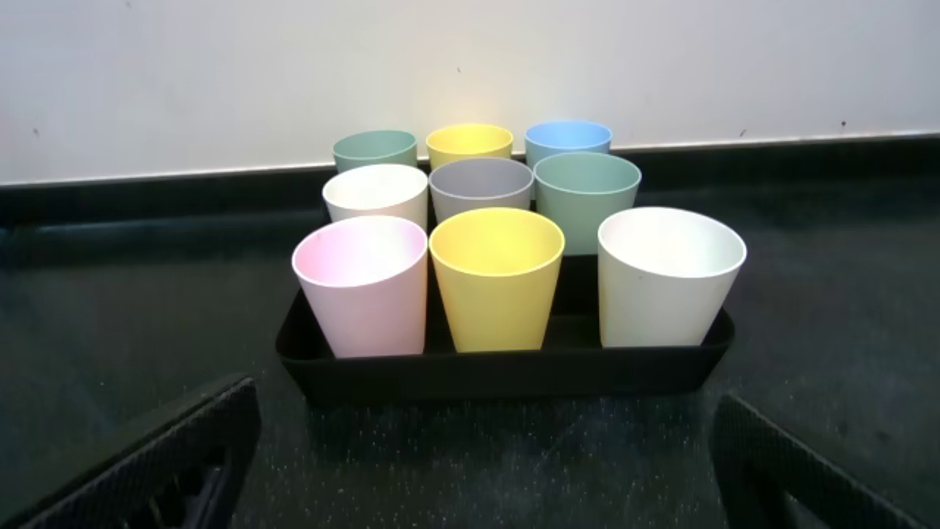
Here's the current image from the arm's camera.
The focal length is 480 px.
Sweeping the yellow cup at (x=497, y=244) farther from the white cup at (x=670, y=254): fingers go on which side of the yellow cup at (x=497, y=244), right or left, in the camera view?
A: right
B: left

A: right

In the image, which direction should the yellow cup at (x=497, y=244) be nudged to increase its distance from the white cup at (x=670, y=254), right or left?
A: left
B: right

A: left

